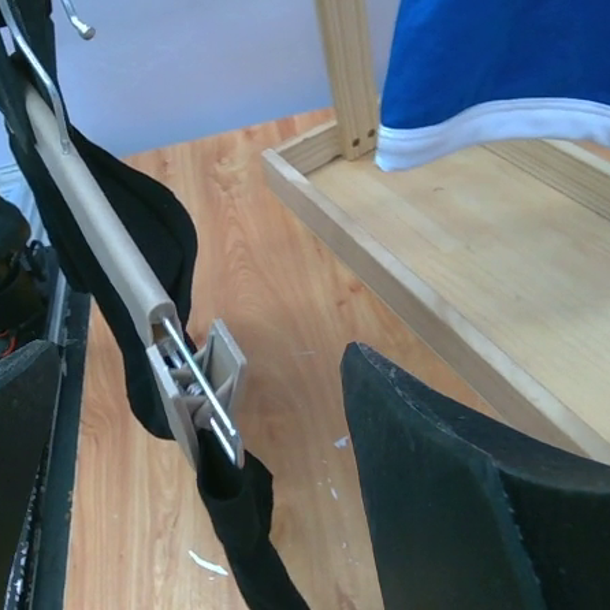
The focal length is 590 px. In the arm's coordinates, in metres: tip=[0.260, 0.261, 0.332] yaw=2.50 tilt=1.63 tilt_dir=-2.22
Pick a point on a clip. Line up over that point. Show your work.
Clip: at (203, 383)
Spot straight below the gripper: (222, 415)
Error right in the image ≈ -0.003 m
Error up in the image ≈ 0.006 m
Image right, in the arm's axes = (cos(yaw), sin(yaw)) = (cos(2.50), sin(2.50)) = (-0.801, 0.598)
Image up, in the arm's axes = (-sin(yaw), cos(yaw)) = (-0.598, -0.801)
Move = error right × image right + error up × image up = -0.003 × (-0.801, 0.598) + 0.006 × (-0.598, -0.801) = (-0.001, -0.007) m
Goal = tip + move = (0.260, 0.261) + (-0.001, -0.007) = (0.259, 0.254) m
Distance to move = √((-0.001)² + (-0.007)²) = 0.007 m
Lined up before the move (within 0.02 m)? 0.007 < 0.02, so yes
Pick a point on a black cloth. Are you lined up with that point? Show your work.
Black cloth: at (160, 227)
Spot straight below the gripper: (222, 415)
Error right in the image ≈ -0.038 m
Error up in the image ≈ 0.128 m
Image right, in the arm's axes = (cos(yaw), sin(yaw)) = (cos(2.50), sin(2.50)) = (-0.801, 0.598)
Image up, in the arm's axes = (-sin(yaw), cos(yaw)) = (-0.598, -0.801)
Move = error right × image right + error up × image up = -0.038 × (-0.801, 0.598) + 0.128 × (-0.598, -0.801) = (-0.046, -0.125) m
Goal = tip + move = (0.260, 0.261) + (-0.046, -0.125) = (0.214, 0.136) m
Distance to move = √((-0.046)² + (-0.125)²) = 0.133 m
Lined up (within 0.02 m)? 0.133 ≥ 0.02, so no
